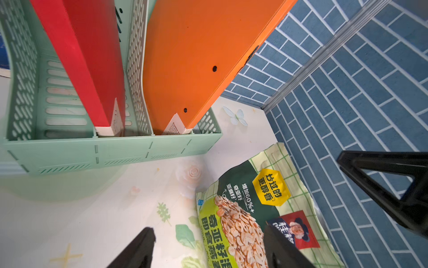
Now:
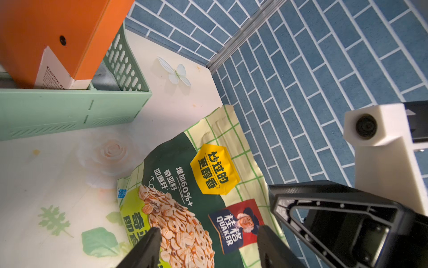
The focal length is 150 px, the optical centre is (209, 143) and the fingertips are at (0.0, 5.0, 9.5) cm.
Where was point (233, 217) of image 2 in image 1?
[286, 224]
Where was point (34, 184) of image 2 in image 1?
[156, 187]
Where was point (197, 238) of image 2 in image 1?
[257, 238]
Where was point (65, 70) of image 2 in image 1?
[183, 124]
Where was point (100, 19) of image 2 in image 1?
[208, 99]
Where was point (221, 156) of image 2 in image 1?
[275, 177]
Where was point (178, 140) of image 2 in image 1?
[244, 165]
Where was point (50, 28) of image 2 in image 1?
[180, 104]
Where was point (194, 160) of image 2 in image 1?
[255, 179]
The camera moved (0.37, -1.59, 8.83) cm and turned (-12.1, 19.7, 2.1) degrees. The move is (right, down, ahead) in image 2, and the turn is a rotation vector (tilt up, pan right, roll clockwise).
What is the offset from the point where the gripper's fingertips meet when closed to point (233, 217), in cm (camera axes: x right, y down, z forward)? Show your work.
Match in image 1: (286, 224)
Lens distortion: small
Without the rotation = (286, 224) rotated by (12.1, -19.7, -2.1) degrees = (227, 179)
Disparity in y = 179 - 217 = -38 px
Pixels from centre = 179 - 143 = 36 px
Depth = (focal length · move down - pixels from centre · move ahead) / disparity = (150 · (-1.59) - 36 · 8.83) / (-38) = (-238.5 - 317.88) / (-38) = -556.38 / (-38) = 14.6 cm
Right of the camera ≈ 2.3 cm
Down from the camera ≈ 6.7 cm
From the fingertips = (right, down, depth) - fingertips = (2.3, 6.7, 14.6) - (0.0, 5.0, 9.5) = (2.3, 1.7, 5.1) cm
If I closed now, would that point be between the fingertips? no
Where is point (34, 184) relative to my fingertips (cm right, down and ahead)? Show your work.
Match in image 1: (156, 187)
Lens distortion: small
Without the rotation = (156, 187) rotated by (12.1, -19.7, -2.1) degrees = (93, 163)
Disparity in x = 93 - 34 = 59 px
Pixels from centre = 93 - 209 = -116 px
Depth = (focal length · move right - pixels from centre · move ahead) / disparity = (150 · 0.37 - (-116) · 8.83) / 59 = (55.5 - (-1024.28)) / 59 = 1079.78 / 59 = 18.3 cm
Right of the camera ≈ -21.5 cm
Down from the camera ≈ 4.6 cm
From the fingertips = (right, down, depth) - fingertips = (-21.5, 4.6, 18.3) - (0.0, 5.0, 9.5) = (-21.5, -0.4, 8.8) cm
If I closed now, would that point be between the fingertips? no
